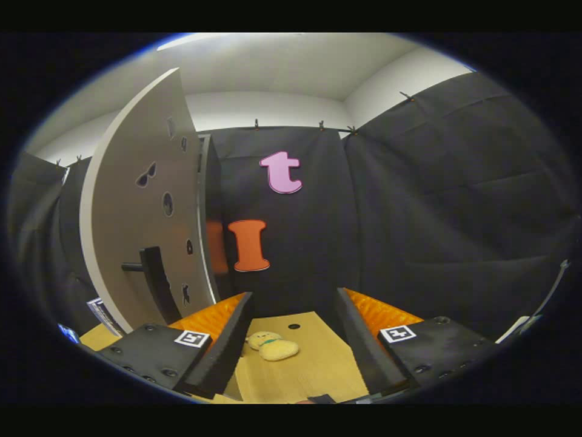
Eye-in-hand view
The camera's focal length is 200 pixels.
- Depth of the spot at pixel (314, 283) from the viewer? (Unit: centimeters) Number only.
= 100.5
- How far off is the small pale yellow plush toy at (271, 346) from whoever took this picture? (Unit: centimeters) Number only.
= 58.0
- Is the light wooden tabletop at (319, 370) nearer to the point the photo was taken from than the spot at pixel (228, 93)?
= Yes
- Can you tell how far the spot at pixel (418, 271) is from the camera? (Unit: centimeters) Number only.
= 75.5
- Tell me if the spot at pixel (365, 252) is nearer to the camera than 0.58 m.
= No
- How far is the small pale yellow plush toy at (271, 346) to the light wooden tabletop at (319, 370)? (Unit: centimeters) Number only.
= 20.4
